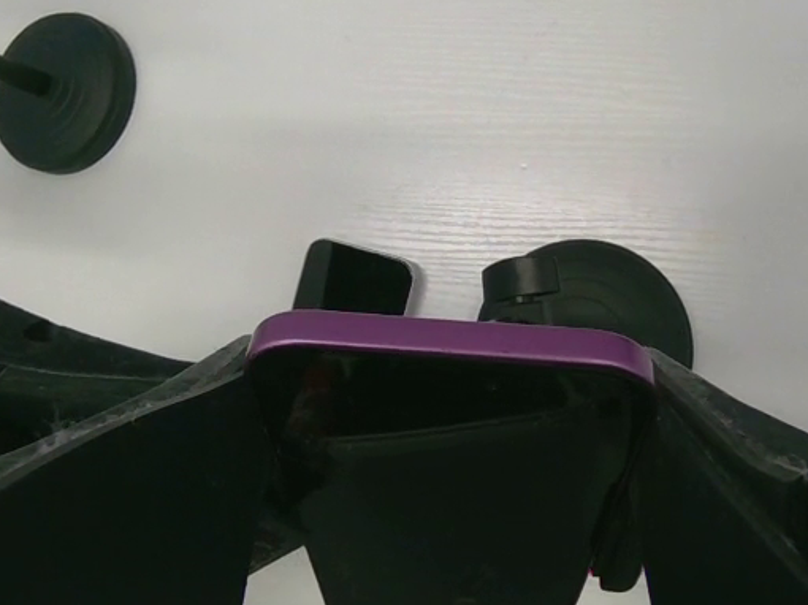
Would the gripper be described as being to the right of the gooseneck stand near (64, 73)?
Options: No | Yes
Yes
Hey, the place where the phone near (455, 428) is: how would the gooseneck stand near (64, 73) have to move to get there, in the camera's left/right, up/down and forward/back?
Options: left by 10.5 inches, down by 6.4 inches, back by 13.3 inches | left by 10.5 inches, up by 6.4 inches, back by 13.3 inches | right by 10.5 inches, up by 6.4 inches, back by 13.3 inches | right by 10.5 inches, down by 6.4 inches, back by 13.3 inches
right by 10.5 inches, down by 6.4 inches, back by 13.3 inches
